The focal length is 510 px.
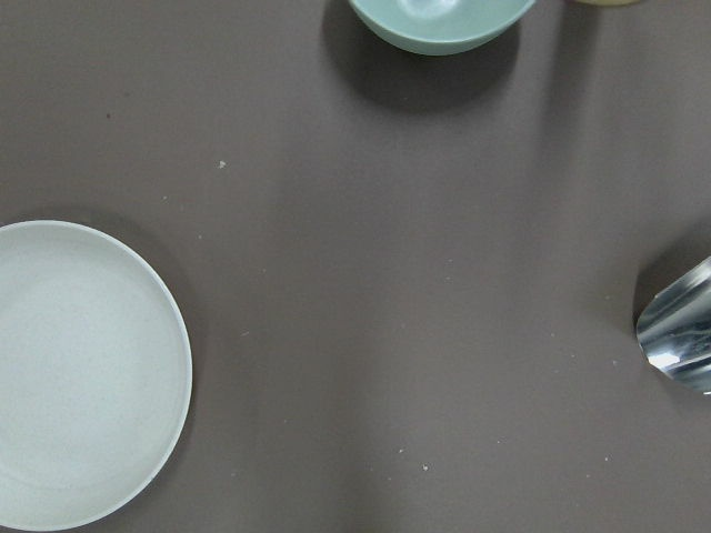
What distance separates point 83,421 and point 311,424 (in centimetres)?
15.3

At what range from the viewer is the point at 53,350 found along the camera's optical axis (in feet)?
1.14

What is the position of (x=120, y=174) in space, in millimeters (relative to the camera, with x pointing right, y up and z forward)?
(-164, 62, 356)

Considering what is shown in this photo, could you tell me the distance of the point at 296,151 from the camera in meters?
0.35

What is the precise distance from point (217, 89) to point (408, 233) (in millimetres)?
167

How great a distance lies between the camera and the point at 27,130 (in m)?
0.36

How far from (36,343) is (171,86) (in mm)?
199

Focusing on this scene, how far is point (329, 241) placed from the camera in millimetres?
351

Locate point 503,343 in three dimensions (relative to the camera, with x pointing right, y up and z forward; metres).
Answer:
(0.100, -0.053, 0.345)

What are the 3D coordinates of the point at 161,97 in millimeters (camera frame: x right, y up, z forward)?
(-136, 117, 358)

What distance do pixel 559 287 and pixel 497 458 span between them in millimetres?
122

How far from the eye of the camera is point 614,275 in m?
0.35

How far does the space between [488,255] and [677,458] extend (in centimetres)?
18.3

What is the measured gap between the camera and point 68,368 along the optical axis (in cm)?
34.5

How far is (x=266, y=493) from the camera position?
0.34m

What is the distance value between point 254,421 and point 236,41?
0.26m

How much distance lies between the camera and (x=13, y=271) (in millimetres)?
345

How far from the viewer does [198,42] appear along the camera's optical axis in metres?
0.36
